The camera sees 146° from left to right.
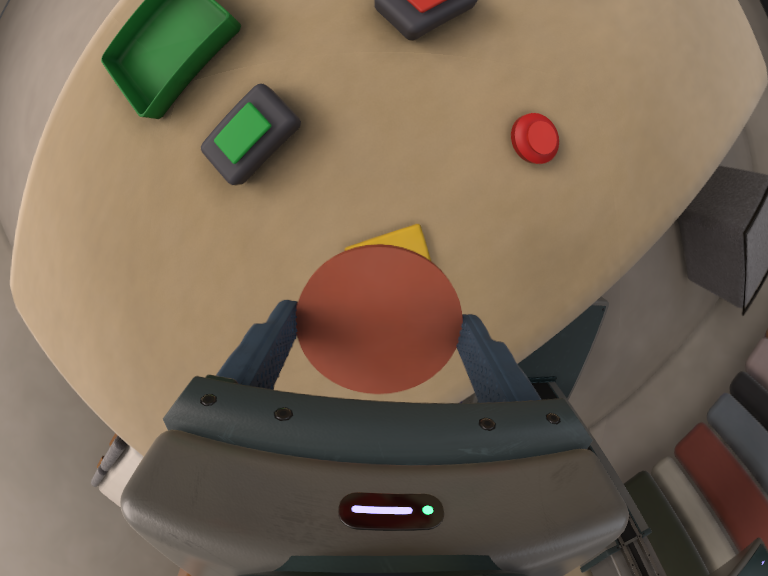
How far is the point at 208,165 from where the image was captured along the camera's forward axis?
0.859 ft

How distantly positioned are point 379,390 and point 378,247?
0.087 meters

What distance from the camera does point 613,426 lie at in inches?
52.54

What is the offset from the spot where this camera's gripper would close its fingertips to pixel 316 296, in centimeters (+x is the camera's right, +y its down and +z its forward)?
(-3.2, -1.5, -1.3)

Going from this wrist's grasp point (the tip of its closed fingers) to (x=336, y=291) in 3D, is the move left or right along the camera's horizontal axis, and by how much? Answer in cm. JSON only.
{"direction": "left", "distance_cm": 2.1}

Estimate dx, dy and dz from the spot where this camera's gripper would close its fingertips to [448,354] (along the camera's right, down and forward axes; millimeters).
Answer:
(39, 18, 2)

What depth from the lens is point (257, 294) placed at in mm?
317

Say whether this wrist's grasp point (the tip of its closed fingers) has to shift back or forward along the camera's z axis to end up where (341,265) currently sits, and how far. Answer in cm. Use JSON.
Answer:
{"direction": "back", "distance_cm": 1.9}

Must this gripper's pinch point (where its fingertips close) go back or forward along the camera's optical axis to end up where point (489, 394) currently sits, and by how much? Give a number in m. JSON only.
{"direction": "back", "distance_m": 0.051}

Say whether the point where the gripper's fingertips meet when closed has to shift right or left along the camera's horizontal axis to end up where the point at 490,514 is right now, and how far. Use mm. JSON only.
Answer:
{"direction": "right", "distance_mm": 23}

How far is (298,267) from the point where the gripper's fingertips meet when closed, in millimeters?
174

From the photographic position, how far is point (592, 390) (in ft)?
4.355

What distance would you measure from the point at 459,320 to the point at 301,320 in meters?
0.084

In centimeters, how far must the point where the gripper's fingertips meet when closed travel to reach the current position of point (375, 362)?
2.3

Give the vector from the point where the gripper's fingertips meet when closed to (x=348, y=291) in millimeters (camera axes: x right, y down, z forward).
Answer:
(-15, -18, -14)

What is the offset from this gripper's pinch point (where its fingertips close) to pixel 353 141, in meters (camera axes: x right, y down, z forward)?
(-0.026, -0.159, 0.099)

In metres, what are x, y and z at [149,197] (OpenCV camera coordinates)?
(-0.277, -0.107, 0.268)

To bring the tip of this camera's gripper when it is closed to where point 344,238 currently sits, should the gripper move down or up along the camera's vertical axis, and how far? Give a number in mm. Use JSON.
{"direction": "up", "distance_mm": 69}

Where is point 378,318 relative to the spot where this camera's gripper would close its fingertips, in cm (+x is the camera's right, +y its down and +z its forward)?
(0.0, -0.4, -0.8)

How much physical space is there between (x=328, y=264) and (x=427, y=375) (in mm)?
86
